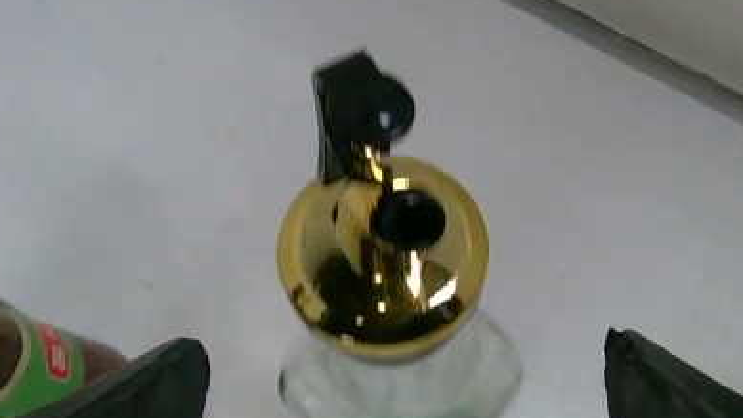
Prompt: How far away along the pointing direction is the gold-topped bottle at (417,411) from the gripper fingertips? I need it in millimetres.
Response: 6

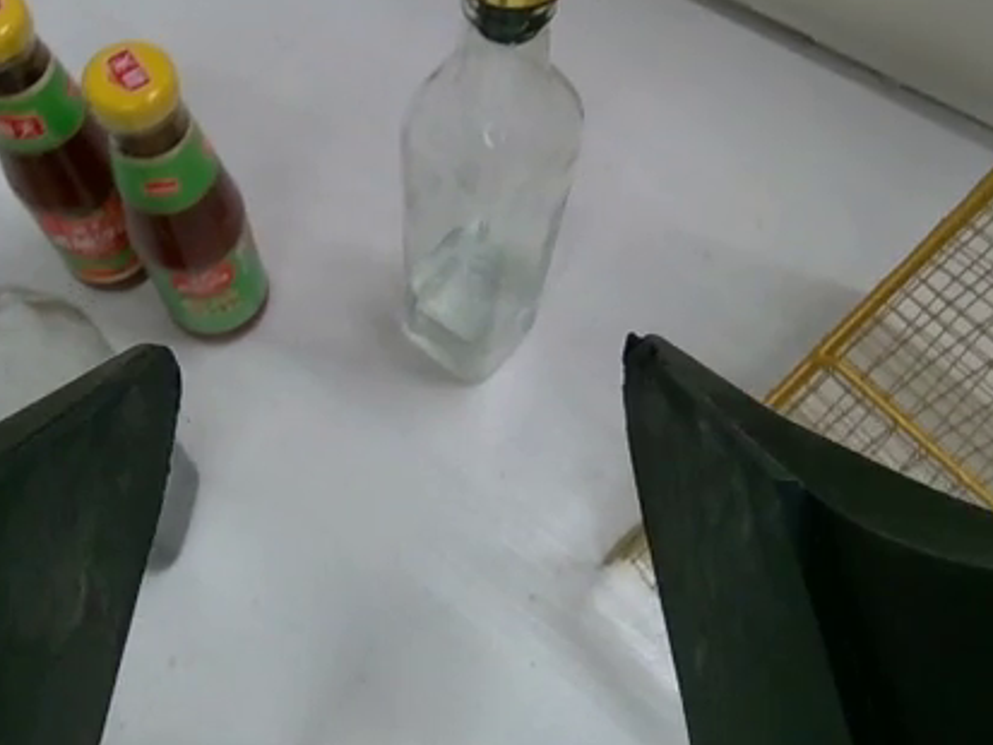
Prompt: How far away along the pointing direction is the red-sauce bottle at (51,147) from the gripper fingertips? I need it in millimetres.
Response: 200

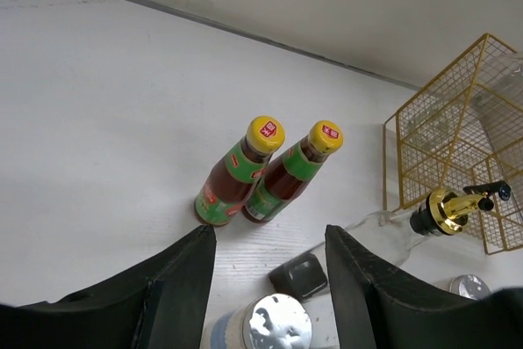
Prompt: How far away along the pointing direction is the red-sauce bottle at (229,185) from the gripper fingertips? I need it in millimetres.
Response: 147

